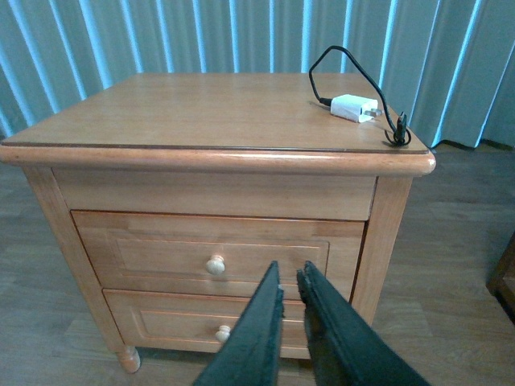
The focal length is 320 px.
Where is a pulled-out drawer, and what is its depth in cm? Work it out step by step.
Position in the image: (140, 252)
Edge pixels: (86, 251), (355, 261)
Size in the image = √((355 − 86)² + (261 − 251)²) = 269 px
Real size ≈ 36.7 cm
Depth = focal length × real size ÷ size in the image = 320 × 36.7 ÷ 269 = 43.7 cm
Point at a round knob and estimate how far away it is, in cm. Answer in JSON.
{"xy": [215, 265], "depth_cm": 41.1}
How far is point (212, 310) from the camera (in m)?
0.49
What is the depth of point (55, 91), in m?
1.40
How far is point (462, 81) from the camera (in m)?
1.31
